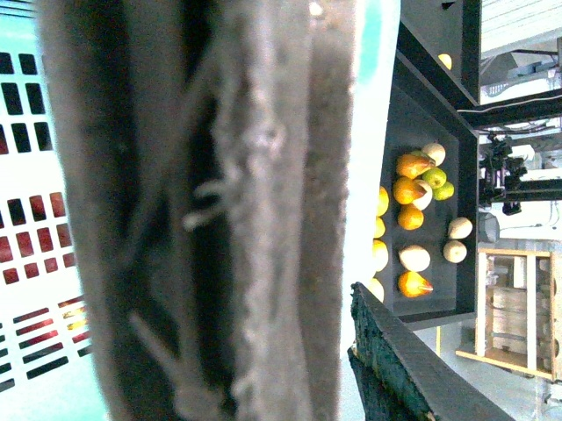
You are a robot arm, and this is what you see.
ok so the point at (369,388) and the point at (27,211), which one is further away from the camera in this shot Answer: the point at (27,211)
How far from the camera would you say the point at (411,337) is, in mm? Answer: around 77 mm
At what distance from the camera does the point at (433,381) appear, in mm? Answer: around 65 mm
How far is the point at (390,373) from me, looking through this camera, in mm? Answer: around 74 mm
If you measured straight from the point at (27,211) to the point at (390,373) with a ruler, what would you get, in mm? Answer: around 278 mm
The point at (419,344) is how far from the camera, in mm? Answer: around 75 mm
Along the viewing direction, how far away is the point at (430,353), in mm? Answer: around 72 mm
